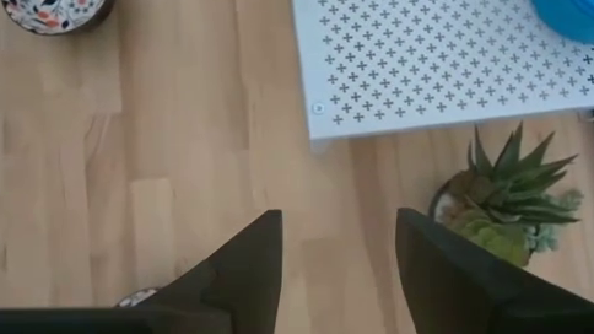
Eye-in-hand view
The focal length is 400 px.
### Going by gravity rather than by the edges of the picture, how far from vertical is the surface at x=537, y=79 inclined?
roughly 88°

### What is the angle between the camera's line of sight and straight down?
roughly 5°

